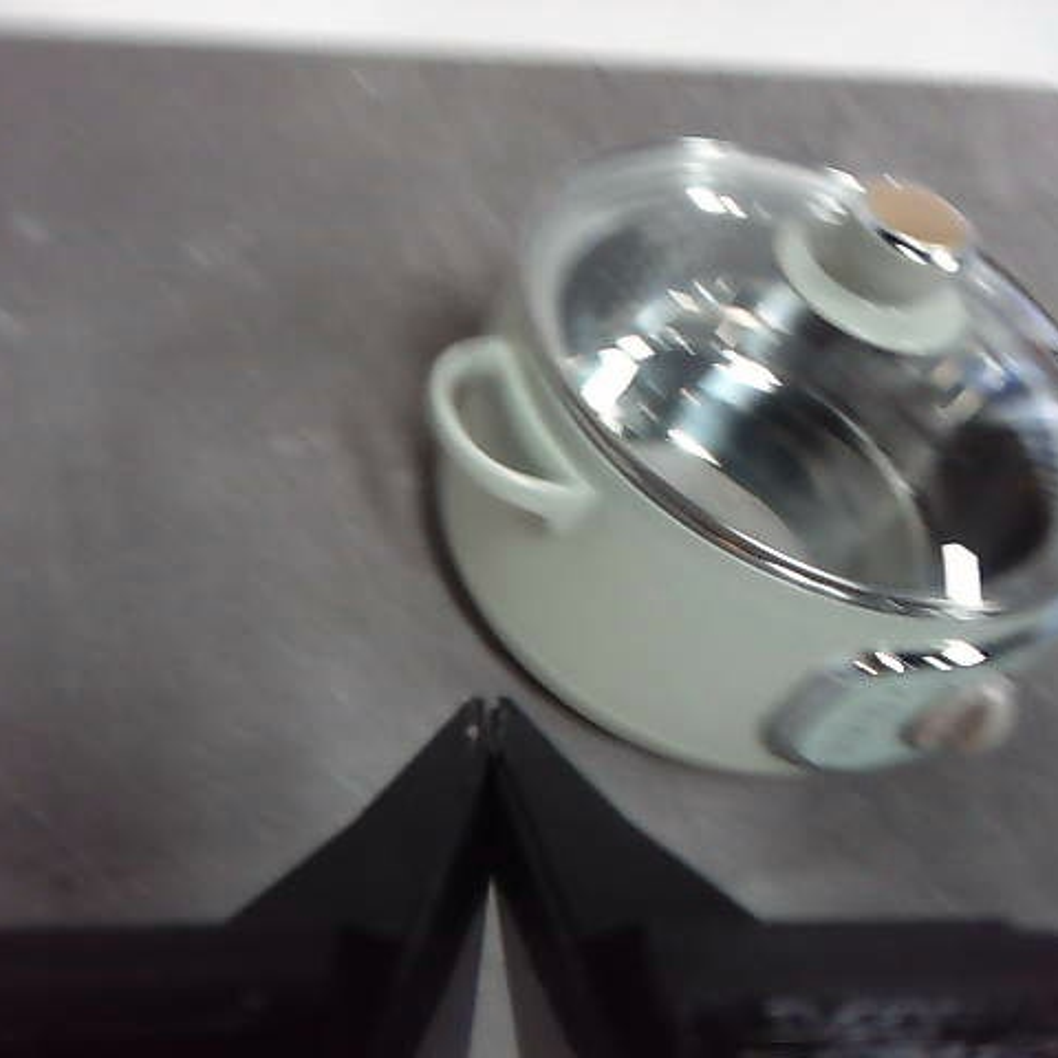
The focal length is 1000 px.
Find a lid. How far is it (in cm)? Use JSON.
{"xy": [748, 384], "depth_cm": 46.5}
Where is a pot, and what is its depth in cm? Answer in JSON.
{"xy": [783, 479], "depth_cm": 48.3}
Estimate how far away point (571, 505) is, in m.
0.321
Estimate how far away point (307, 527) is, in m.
0.438
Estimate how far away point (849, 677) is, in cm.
32.3
